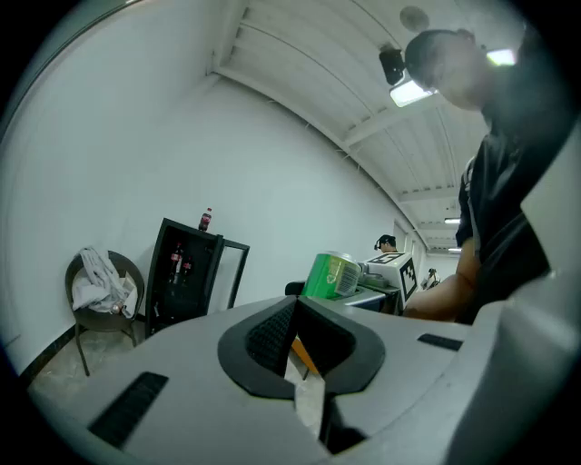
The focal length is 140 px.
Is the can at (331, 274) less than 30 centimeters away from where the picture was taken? Yes
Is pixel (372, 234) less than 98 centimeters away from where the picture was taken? No
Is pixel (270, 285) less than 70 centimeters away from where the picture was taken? No
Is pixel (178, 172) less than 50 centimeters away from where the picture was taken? No
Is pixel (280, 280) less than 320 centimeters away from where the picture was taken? Yes
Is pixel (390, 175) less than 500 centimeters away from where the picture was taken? Yes
